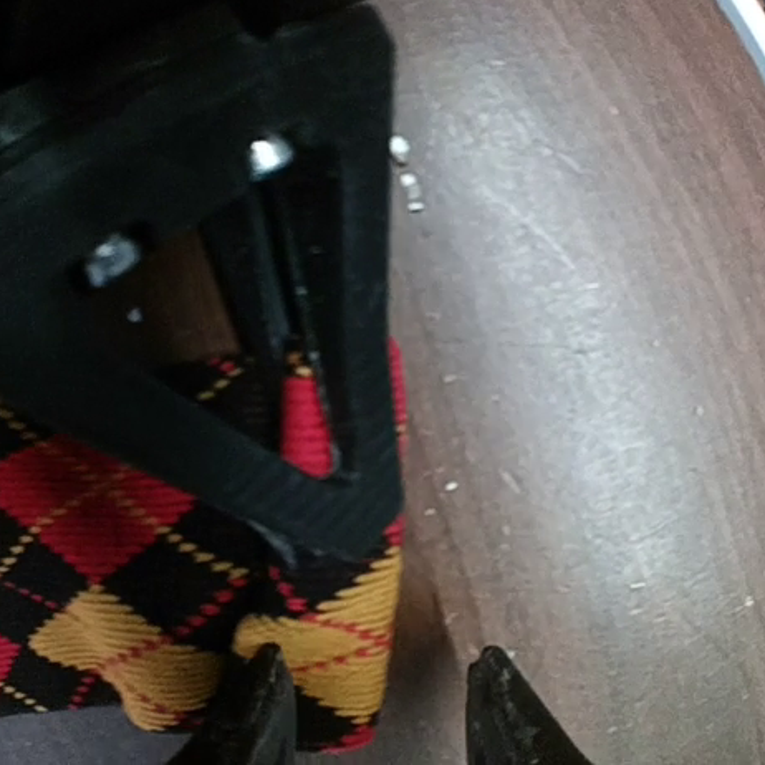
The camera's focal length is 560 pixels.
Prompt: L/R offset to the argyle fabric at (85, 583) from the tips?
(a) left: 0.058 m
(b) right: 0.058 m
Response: a

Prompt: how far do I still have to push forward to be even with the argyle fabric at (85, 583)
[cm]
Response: 0.7 cm

